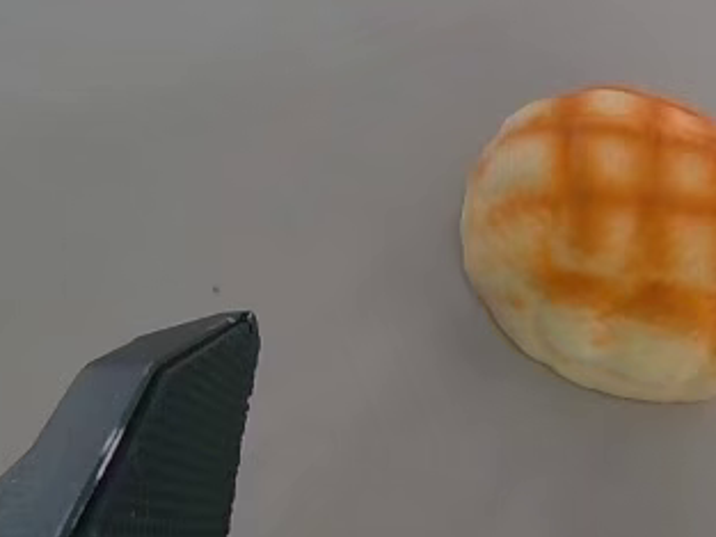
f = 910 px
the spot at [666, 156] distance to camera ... 7.8 in.
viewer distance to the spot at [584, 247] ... 7.6 in.
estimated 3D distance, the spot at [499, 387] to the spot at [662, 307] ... 1.7 in.
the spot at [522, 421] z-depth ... 8.2 in.
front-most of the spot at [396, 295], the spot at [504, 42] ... The spot at [396, 295].
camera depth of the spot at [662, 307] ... 7.6 in.
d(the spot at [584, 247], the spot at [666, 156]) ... 1.2 in.
